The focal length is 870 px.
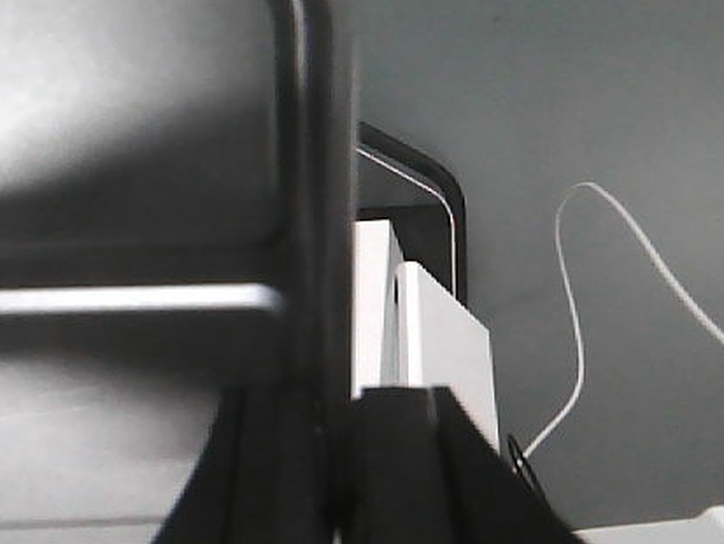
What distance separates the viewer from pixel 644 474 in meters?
1.134

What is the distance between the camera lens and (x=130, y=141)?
0.412 feet

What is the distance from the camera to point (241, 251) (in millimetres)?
134

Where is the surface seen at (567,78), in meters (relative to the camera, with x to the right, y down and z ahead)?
(0.218, -0.207, 0.923)

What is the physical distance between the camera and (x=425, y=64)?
944 mm

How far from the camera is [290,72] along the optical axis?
121mm

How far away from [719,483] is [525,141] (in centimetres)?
69.6

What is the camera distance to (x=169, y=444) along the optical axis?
15.3cm

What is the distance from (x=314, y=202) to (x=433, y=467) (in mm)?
42

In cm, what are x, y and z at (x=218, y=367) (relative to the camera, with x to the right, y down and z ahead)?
(-2.4, 1.6, 14.4)

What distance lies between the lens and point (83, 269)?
0.134 meters

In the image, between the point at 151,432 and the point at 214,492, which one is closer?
the point at 214,492

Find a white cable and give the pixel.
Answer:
[689, 307]

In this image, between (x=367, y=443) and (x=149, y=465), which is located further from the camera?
(x=149, y=465)

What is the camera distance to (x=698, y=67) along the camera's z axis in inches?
36.03

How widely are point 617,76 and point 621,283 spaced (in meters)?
0.222

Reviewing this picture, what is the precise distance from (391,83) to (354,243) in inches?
34.06

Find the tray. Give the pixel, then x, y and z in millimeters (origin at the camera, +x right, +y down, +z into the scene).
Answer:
(30, 137), at (-49, -20, 125)

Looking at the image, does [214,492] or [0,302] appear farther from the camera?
[0,302]
